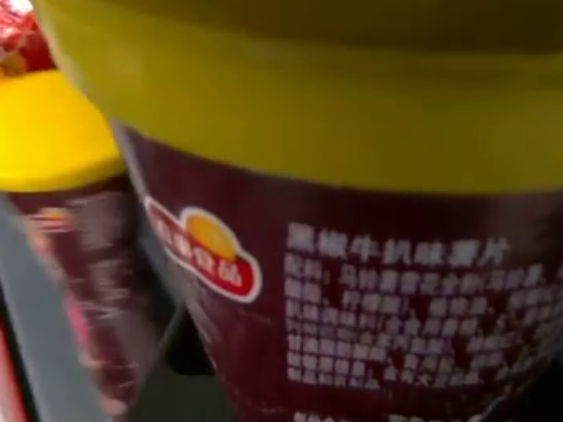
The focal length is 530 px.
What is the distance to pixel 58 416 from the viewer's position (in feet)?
1.041

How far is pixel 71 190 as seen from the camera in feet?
0.698

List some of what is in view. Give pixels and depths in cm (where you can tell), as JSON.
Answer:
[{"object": "held can", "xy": [423, 284]}, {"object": "standing can", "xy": [60, 219], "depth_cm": 22.0}]

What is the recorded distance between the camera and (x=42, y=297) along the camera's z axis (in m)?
0.384

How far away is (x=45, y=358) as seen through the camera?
1.137 ft

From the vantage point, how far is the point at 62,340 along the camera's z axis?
1.172 ft

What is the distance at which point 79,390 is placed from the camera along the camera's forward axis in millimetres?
331
